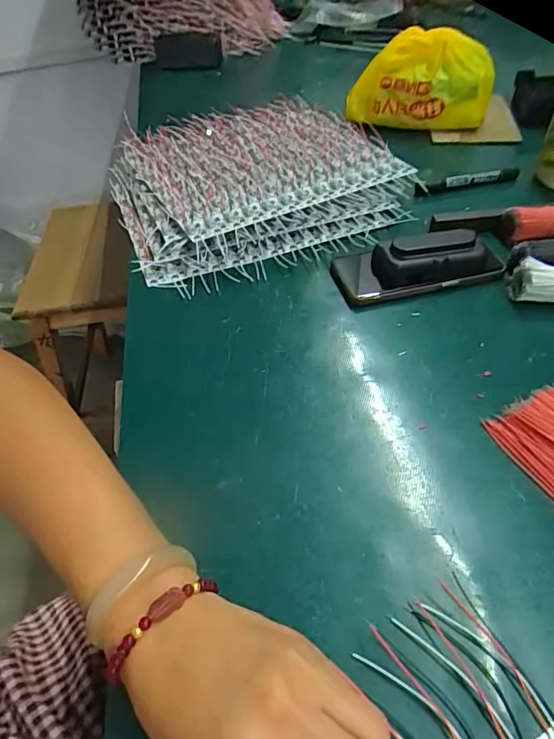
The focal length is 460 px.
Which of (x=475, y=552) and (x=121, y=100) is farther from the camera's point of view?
(x=121, y=100)

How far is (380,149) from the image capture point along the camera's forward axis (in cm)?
57.6

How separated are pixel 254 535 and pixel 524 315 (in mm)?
321

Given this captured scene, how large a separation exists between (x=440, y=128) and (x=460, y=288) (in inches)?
13.10

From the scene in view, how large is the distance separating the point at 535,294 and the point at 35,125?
50.29 inches

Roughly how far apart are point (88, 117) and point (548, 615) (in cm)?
131.7

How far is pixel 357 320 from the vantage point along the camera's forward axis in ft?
1.431

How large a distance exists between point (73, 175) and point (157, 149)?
79.2cm

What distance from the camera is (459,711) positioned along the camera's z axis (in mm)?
237

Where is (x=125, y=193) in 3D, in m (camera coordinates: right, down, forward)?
(-0.193, -0.223, 0.590)

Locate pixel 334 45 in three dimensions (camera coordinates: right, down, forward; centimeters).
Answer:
(11.5, -65.3, 93.6)

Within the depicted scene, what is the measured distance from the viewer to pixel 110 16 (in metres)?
0.942

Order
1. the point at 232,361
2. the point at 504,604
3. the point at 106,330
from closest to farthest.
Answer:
1. the point at 504,604
2. the point at 232,361
3. the point at 106,330

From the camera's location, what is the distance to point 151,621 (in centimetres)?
21.9

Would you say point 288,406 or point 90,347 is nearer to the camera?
point 288,406

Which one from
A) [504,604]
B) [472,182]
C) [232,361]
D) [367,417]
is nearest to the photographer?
[504,604]

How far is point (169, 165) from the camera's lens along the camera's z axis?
0.567 metres

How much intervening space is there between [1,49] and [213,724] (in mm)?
1220

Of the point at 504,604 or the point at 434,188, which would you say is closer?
the point at 504,604

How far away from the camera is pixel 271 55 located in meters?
0.953

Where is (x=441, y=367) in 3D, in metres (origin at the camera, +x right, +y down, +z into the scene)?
(0.139, -0.001, 0.393)

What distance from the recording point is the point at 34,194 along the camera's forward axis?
1309 mm

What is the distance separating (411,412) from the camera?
0.363m
